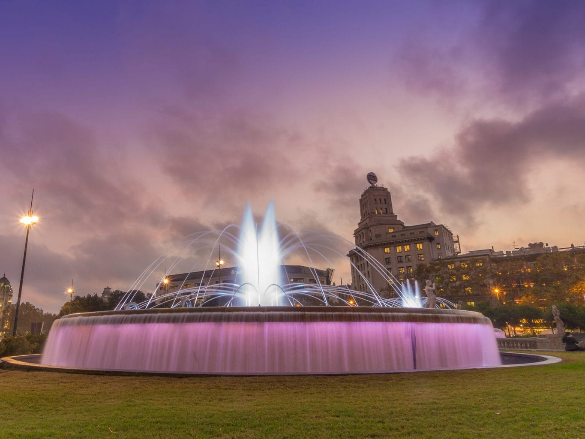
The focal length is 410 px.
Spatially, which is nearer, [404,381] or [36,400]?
[36,400]

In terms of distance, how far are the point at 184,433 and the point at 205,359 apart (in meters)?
6.95

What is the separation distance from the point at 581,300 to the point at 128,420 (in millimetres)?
79909

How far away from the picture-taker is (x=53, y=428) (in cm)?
673

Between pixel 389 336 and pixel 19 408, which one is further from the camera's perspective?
pixel 389 336

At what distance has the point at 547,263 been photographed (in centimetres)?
7943

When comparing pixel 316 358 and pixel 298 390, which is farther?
pixel 316 358

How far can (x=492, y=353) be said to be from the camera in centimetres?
1913

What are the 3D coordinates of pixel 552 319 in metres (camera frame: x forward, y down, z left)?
(70.72, 16.69, -42.80)

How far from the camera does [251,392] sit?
9852mm

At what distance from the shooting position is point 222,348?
43.7ft

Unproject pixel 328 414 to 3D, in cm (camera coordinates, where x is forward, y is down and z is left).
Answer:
(768, 365, -64)

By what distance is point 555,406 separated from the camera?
8498mm

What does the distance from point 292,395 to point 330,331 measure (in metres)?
4.51

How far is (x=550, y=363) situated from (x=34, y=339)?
3006 cm

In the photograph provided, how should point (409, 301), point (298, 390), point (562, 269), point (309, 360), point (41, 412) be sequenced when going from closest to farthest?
1. point (41, 412)
2. point (298, 390)
3. point (309, 360)
4. point (409, 301)
5. point (562, 269)

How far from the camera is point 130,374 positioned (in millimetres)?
12373

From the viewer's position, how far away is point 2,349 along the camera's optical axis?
938 inches

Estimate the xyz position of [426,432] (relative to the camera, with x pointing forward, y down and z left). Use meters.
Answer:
(6.64, 3.39, -2.10)

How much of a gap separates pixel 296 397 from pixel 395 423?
2783 millimetres

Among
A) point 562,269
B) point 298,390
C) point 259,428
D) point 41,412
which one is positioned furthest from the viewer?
point 562,269

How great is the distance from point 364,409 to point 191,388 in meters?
4.58

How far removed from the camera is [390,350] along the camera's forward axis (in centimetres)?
1429
